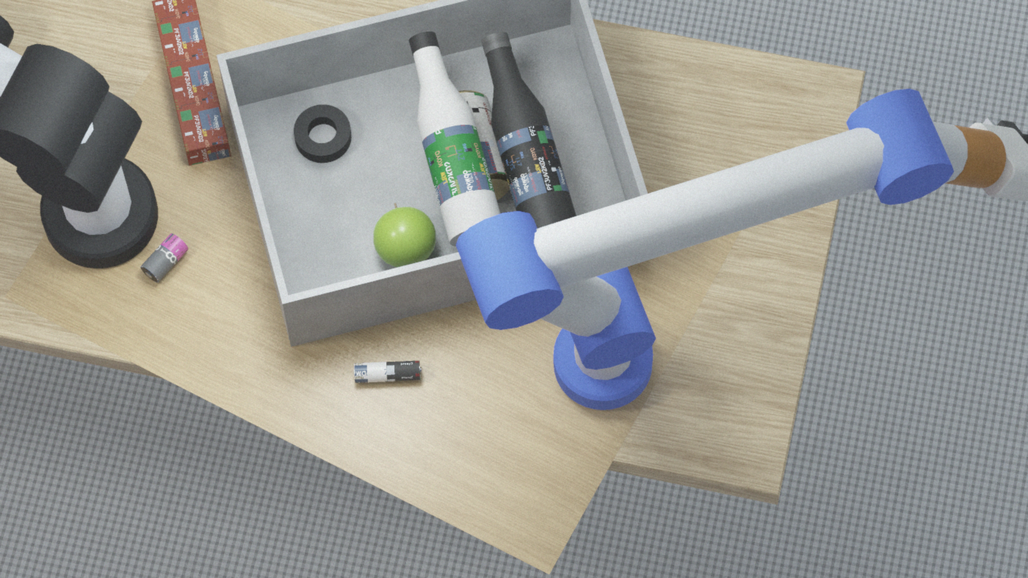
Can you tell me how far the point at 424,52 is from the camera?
3.566 meters

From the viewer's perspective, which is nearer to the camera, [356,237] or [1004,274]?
[356,237]

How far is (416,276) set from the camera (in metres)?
3.496

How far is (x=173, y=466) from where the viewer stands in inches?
168.53

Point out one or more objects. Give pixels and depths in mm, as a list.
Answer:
- battery [387,371]: 3545 mm

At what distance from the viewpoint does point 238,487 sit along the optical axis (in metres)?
4.268

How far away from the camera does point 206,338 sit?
3.584m

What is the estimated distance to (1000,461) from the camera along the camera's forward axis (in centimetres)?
427.0

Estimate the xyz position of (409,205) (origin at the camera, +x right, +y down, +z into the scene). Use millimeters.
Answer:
(-114, -92, 3639)

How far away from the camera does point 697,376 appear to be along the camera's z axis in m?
3.560

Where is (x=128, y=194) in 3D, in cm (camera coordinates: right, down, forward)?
(-41.4, -10.1, 358.5)

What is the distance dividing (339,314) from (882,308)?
1.056 metres

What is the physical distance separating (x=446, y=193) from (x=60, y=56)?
1.406 ft

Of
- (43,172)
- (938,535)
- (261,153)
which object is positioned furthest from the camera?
(938,535)

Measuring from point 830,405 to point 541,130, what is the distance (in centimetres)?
88.8

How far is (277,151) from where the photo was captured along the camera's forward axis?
366.6 cm

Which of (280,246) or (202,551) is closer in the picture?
(280,246)

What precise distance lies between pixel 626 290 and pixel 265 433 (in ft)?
3.294
